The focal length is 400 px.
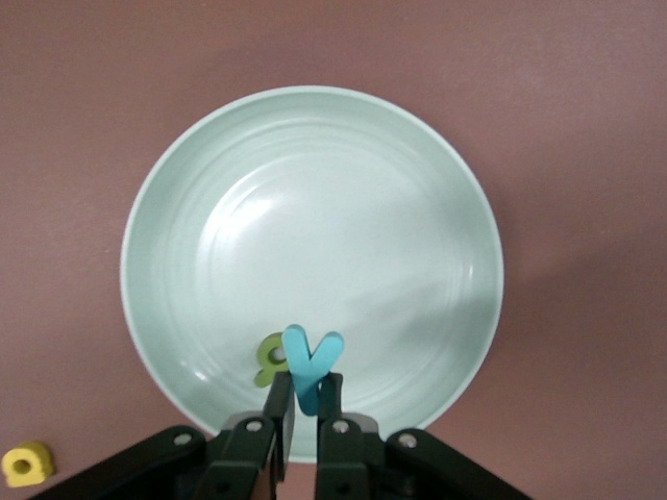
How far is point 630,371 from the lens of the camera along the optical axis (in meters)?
0.23

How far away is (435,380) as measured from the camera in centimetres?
22.5

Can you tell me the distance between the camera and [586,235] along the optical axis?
0.23m

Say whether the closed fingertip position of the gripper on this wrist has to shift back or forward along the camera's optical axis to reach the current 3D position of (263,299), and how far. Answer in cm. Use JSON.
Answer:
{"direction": "forward", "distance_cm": 6.8}

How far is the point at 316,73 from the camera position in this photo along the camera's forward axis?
0.719 ft

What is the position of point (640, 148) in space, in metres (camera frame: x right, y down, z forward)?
(0.167, -0.057, 0.219)

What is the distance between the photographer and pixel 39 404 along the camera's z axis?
0.25m

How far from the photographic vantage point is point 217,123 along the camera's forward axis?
0.658ft

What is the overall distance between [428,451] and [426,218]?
13.7cm

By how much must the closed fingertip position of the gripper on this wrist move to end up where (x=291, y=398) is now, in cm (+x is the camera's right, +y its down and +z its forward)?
(-0.5, -0.7, -1.8)

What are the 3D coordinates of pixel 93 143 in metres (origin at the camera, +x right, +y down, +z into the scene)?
(-0.138, -0.062, 0.228)

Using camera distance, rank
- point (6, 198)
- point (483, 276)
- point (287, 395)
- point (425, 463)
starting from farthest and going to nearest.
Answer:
point (6, 198)
point (483, 276)
point (287, 395)
point (425, 463)

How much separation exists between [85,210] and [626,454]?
353mm

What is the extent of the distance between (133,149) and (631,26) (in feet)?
0.91

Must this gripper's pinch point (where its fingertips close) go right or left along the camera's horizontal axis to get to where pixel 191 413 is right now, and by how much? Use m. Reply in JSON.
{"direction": "left", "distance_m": 0.068}

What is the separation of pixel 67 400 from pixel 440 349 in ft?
0.76

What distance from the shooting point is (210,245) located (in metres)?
0.23

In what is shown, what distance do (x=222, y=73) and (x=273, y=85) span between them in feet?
0.10

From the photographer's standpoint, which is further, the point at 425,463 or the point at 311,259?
the point at 311,259

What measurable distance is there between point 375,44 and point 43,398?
0.29 metres

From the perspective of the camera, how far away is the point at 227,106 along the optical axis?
19.5cm

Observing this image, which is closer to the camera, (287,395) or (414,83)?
(287,395)

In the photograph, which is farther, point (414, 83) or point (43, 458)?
point (43, 458)

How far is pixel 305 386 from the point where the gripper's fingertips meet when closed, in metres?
0.01

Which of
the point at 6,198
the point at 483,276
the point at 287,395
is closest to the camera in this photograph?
the point at 287,395

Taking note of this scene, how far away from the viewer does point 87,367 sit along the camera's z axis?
246 millimetres

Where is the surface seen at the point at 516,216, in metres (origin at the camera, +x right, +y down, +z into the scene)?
(0.101, -0.020, 0.225)
